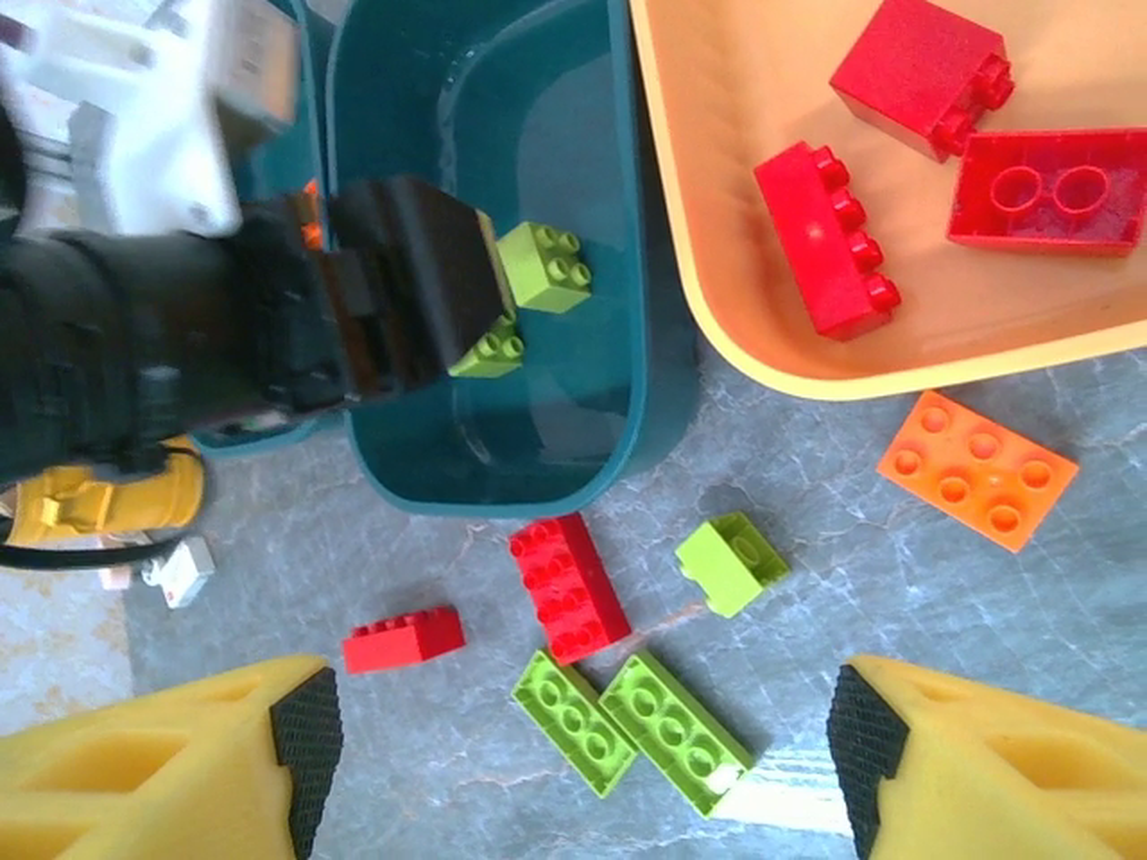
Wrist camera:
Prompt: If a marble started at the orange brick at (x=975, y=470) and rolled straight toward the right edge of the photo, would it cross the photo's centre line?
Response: No.

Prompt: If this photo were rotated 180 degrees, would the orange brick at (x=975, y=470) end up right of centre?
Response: No.

